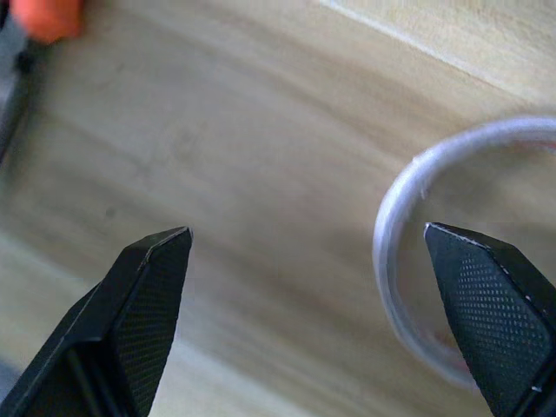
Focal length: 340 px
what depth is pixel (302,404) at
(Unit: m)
0.132 metres

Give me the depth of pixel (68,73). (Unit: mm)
128 millimetres

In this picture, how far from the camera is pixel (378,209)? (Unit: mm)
119 millimetres

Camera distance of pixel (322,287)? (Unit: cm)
12.4 centimetres

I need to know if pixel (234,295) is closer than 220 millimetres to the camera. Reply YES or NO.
YES

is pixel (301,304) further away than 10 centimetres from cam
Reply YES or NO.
YES

